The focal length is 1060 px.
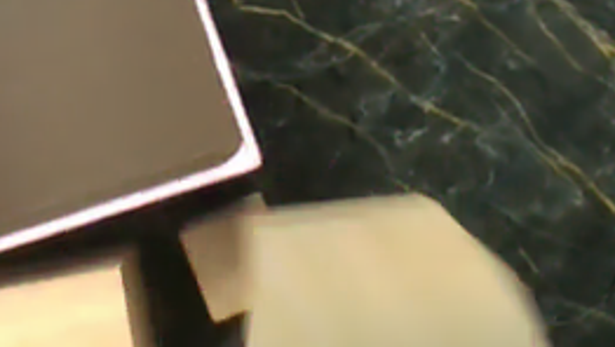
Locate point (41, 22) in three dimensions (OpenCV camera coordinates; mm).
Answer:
(-90, -51, 349)

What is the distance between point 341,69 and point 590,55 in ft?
0.270

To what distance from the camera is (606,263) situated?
0.374m

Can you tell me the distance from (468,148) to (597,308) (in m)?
0.068

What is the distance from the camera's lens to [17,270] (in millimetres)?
310

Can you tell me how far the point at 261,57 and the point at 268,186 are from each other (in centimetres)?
4.4

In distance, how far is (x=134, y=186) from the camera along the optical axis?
0.354m

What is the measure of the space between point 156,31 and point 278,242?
8.6cm

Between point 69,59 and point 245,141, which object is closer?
point 245,141

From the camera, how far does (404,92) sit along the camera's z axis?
36.2 centimetres

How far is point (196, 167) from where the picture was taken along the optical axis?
0.352m

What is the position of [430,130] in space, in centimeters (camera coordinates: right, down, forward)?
(4.1, -1.5, 36.4)

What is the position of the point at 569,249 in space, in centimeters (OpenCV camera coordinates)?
(8.7, 2.5, 37.2)

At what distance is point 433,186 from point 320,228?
59 mm

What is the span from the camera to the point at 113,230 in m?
0.360

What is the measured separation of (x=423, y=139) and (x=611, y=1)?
0.253 ft

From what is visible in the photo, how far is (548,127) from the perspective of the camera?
0.367m

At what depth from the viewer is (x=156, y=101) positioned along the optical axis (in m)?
0.354

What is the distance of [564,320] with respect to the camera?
37.4cm
